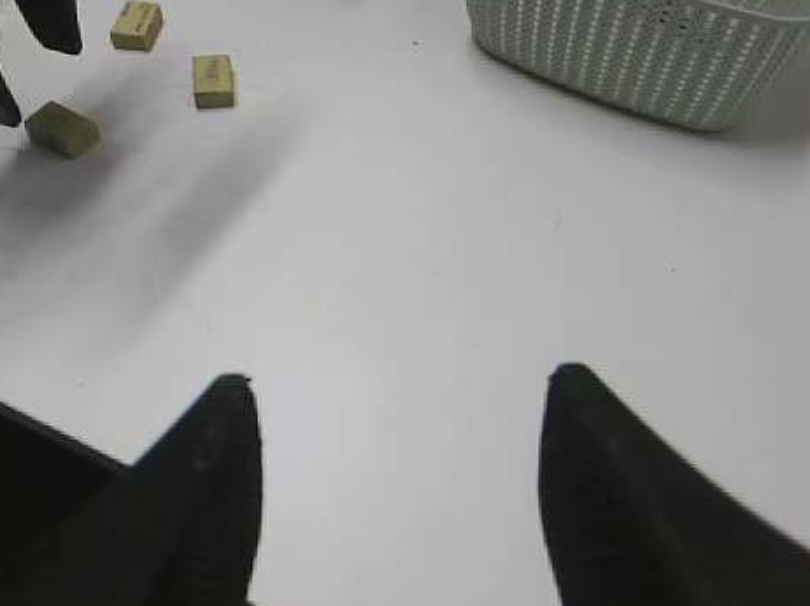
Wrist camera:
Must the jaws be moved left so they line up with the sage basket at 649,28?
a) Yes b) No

b

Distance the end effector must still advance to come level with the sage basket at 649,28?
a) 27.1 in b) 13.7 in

b

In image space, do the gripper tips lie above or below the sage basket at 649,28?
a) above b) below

b

